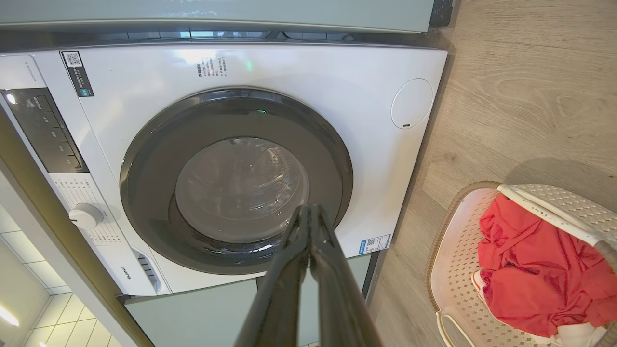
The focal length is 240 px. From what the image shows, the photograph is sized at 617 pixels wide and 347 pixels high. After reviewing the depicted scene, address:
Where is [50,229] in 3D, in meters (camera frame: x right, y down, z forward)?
(-0.530, 0.119, 0.468)

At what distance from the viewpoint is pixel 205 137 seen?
45.7 cm

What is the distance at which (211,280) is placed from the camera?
2.199 feet

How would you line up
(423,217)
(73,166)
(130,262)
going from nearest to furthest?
(73,166), (130,262), (423,217)

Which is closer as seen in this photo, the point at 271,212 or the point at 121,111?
the point at 121,111

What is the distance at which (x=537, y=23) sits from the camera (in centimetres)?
36.8

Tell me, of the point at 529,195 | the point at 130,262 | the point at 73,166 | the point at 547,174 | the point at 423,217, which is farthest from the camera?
the point at 423,217

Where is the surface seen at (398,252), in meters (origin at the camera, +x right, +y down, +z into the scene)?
(0.319, 0.278, 0.817)

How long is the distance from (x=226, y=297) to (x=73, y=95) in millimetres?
642

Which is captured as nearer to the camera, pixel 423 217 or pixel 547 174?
pixel 547 174

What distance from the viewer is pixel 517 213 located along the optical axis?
34.3cm

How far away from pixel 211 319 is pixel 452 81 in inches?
38.64

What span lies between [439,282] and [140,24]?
2.323 feet

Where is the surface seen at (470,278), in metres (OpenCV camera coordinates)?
(0.330, 0.216, 0.467)

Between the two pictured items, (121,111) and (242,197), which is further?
(242,197)

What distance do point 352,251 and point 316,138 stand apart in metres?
0.445

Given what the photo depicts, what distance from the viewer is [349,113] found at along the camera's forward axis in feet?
1.693

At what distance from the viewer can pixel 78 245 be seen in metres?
0.523

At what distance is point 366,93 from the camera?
1.655 ft

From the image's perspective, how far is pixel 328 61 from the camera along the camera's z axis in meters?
0.455

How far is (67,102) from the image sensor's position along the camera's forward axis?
387 millimetres

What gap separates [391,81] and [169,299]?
82.7 cm

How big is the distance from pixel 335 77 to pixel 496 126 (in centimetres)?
32.9
